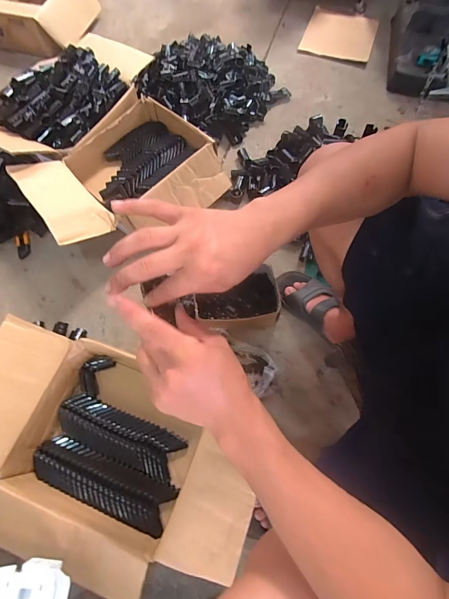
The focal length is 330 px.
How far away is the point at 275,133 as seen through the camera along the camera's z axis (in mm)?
1044

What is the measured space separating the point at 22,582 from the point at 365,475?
1.678 ft

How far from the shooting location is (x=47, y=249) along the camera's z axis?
0.898 metres

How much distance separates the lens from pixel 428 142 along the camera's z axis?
0.369m

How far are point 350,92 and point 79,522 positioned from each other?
4.763 ft

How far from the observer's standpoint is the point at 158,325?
0.303m

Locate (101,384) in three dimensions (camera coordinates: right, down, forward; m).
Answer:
(-0.280, 0.191, 0.765)

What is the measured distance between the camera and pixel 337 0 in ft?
4.319

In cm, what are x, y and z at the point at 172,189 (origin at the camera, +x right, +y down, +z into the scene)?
(-13.5, -28.6, 83.8)

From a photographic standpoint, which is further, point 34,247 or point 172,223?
point 34,247

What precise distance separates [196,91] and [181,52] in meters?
0.208

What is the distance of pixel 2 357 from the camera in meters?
0.643

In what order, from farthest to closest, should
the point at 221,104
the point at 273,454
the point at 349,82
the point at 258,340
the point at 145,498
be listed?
1. the point at 349,82
2. the point at 221,104
3. the point at 258,340
4. the point at 145,498
5. the point at 273,454

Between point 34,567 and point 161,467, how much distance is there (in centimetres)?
24.6

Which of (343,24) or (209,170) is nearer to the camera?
(209,170)

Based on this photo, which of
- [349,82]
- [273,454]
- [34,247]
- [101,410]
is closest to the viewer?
[273,454]

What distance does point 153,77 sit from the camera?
1039mm

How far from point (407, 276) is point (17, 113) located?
99.5cm

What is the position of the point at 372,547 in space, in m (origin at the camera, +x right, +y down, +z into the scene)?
(0.126, 0.211, 0.293)

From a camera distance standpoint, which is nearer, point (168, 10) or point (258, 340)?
point (258, 340)

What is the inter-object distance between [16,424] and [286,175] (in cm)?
85.9

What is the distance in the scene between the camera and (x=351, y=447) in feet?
1.582

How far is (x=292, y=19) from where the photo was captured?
128.4cm
